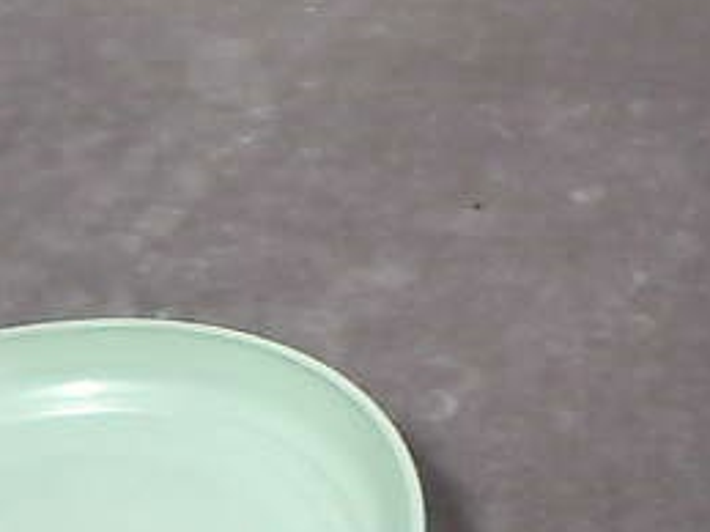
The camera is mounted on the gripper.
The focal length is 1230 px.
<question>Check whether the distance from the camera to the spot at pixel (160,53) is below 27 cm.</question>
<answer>No</answer>
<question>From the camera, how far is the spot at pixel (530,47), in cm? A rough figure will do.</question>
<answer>~60 cm</answer>
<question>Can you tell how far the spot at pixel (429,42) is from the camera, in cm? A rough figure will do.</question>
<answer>~62 cm</answer>
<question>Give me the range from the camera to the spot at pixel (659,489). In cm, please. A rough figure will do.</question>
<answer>~31 cm</answer>
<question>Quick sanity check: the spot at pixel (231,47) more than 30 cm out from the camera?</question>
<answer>Yes</answer>
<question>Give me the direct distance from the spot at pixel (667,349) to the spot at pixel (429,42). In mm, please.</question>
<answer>~294 mm</answer>
